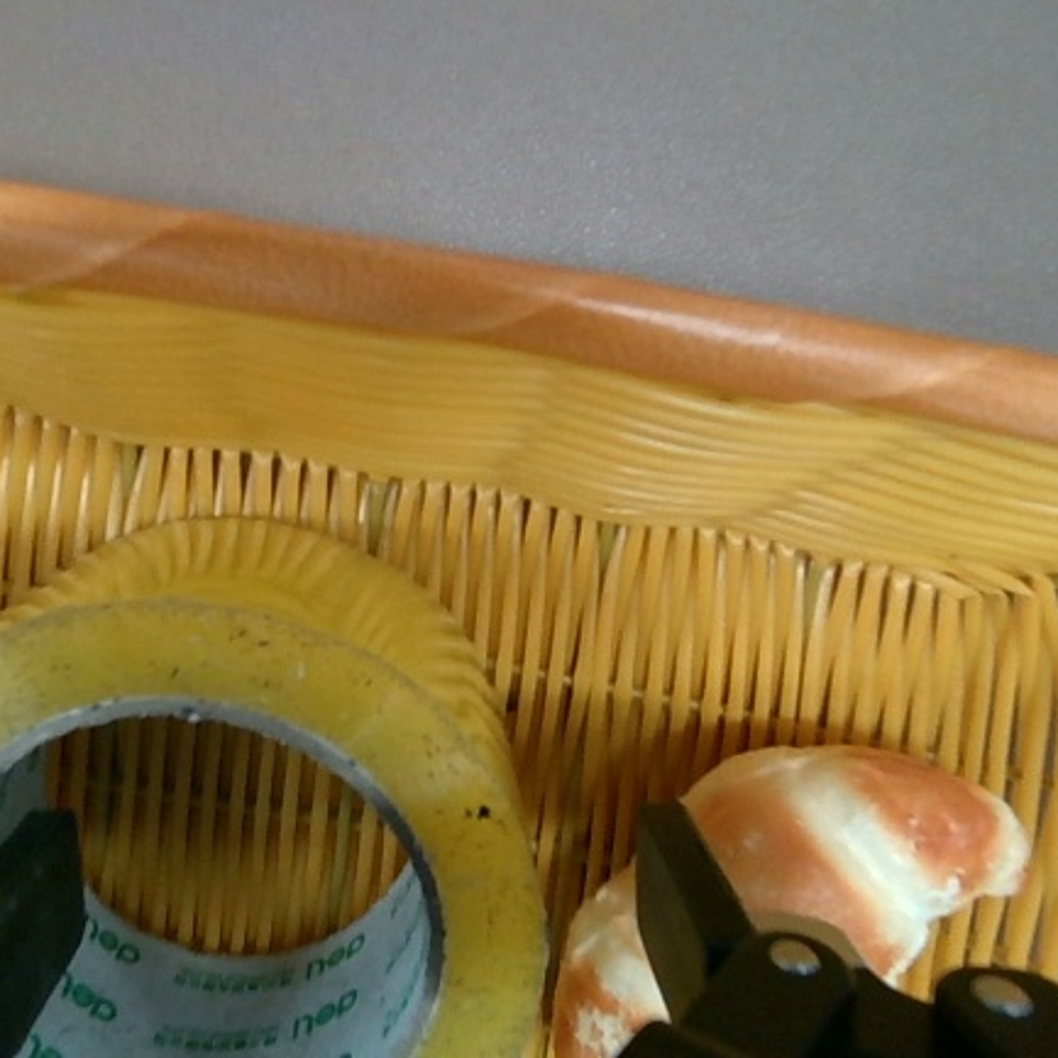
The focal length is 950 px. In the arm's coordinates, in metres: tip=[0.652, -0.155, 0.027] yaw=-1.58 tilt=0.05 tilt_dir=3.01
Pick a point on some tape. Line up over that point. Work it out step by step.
Tape: at (262, 629)
Where the gripper would land: (368, 755)
Error right in the image ≈ -0.010 m
Error up in the image ≈ 0.044 m
Image right, in the arm's axes = (cos(yaw), sin(yaw)) = (cos(-1.58), sin(-1.58)) = (-0.009, -1.000)
Image up, in the arm's axes = (-sin(yaw), cos(yaw)) = (1.000, -0.009)
Move = error right · image right + error up · image up = -0.010 · (-0.009, -1.000) + 0.044 · (1.000, -0.009) = (0.044, 0.010) m
Target = tip + move = (0.652, -0.155) + (0.044, 0.010) = (0.696, -0.145) m
Length of the move = √(0.044² + 0.010²) = 0.045 m
Already lined up (within 0.02 m)? 0.045 ≥ 0.02, so no
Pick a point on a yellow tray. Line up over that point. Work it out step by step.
Yellow tray: at (719, 526)
Where the gripper would land: (368, 755)
Error right in the image ≈ 0.067 m
Error up in the image ≈ 0.047 m
Image right, in the arm's axes = (cos(yaw), sin(yaw)) = (cos(-1.58), sin(-1.58)) = (-0.009, -1.000)
Image up, in the arm's axes = (-sin(yaw), cos(yaw)) = (1.000, -0.009)
Move = error right · image right + error up · image up = 0.067 · (-0.009, -1.000) + 0.047 · (1.000, -0.009) = (0.046, -0.067) m
Target = tip + move = (0.652, -0.155) + (0.046, -0.067) = (0.698, -0.222) m
Length of the move = √(0.046² + (-0.067)²) = 0.081 m
Already lined up (within 0.02 m)? 0.081 ≥ 0.02, so no
